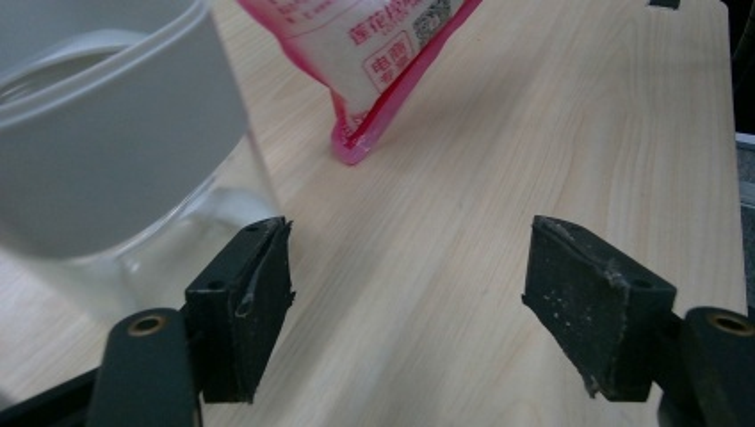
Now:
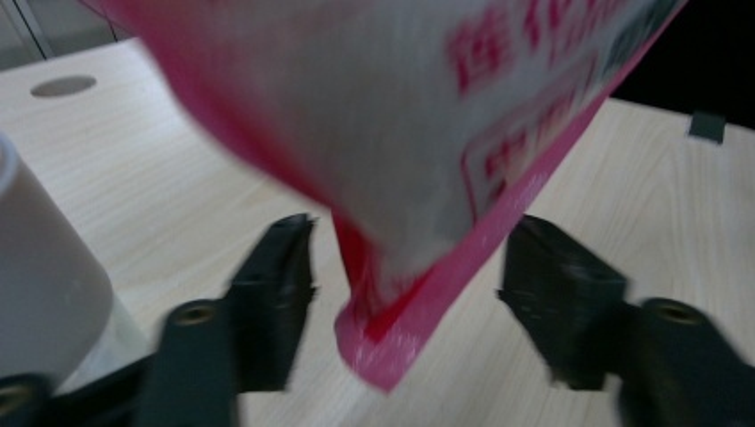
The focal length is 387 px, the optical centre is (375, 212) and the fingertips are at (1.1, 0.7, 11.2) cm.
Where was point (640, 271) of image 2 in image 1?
[601, 108]
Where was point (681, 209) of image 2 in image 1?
[637, 60]
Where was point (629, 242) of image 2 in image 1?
[594, 90]
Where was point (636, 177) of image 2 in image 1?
[602, 41]
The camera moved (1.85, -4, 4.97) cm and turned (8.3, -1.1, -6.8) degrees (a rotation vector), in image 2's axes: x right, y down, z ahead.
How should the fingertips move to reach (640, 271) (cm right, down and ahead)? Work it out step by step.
Same point in image 1: (601, 108)
Lens distortion: small
With the camera's turn undone = (601, 108) rotated by (-8.3, 1.1, 6.8) degrees = (613, 193)
Shift in y = 193 − 271 = -78 px
Pixels from centre = 193 − 212 = -19 px
Depth = (focal length × move down − pixels from centre × move ahead) / shift = (387 × (-4) − (-19) × 4.97) / (-78) = (-1548 − (-94.43)) / (-78) = -1453.57 / (-78) = 18.6 cm
Right of the camera = (x − centre x) × depth / focal length = (640 − 375) × 18.6 / 387 = 12.7 cm
Down from the camera = (y − centre y) × depth / focal length = (271 − 212) × 18.6 / 387 = 2.8 cm
From the fingertips = (right, down, depth) − fingertips = (12.7, 2.8, 18.6) − (1.1, 0.7, 11.2) = (11.6, 2.1, 7.4) cm
Between the fingers? no
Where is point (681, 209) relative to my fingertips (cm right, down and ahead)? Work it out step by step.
Same point in image 1: (637, 60)
Lens distortion: small
With the camera's turn undone = (637, 60) rotated by (-8.3, 1.1, 6.8) degrees = (650, 151)
Shift in y = 151 − 209 = -58 px
Pixels from centre = 151 − 212 = -61 px
Depth = (focal length × move down − pixels from centre × move ahead) / shift = (387 × (-4) − (-61) × 4.97) / (-58) = (-1548 − (-303.17)) / (-58) = -1244.83 / (-58) = 21.5 cm
Right of the camera ≈ 17.2 cm
Down from the camera ≈ -0.2 cm
From the fingertips = (right, down, depth) − fingertips = (17.2, -0.2, 21.5) − (1.1, 0.7, 11.2) = (16.1, -0.9, 10.3) cm
Between the fingers? no
